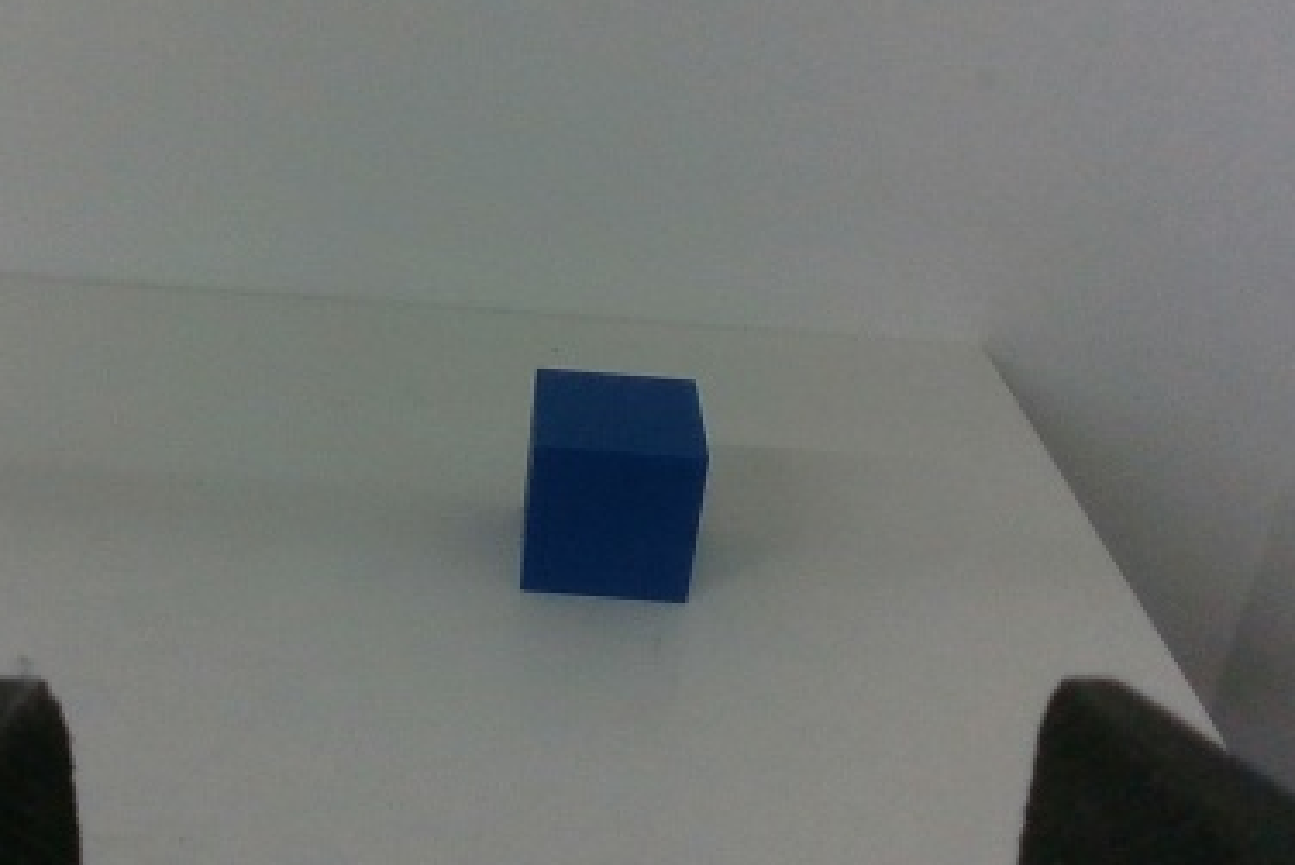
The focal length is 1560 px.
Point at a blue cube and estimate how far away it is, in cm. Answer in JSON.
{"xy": [614, 484], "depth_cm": 44.1}
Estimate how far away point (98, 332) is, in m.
0.598
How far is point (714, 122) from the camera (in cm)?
62.0
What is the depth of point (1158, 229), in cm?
63.5
